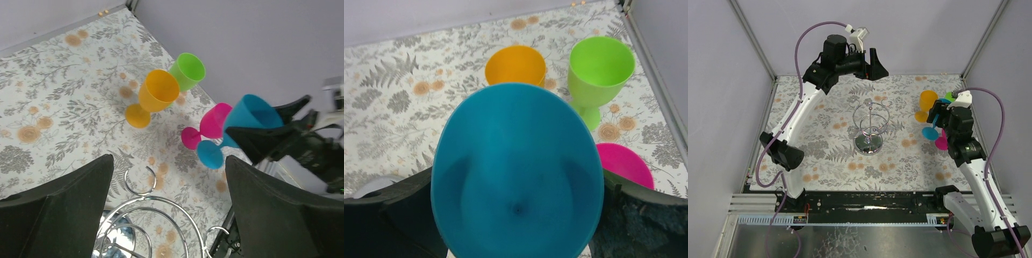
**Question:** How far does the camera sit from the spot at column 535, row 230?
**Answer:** 12 cm

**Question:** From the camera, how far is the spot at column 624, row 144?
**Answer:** 39 cm

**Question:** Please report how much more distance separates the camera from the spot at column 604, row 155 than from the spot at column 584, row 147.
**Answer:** 13 cm

